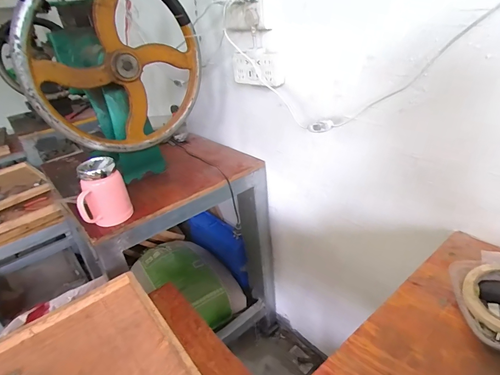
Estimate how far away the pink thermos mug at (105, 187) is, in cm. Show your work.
Edges: (105, 156), (105, 227)
True size ~ 16.0 cm
Size in pixels = 227 - 156 = 71 px
Focal length ~ 320 px
Distance = focal length * true size / size in pixels = 320 * 16.0 / 71 = 72.1 cm
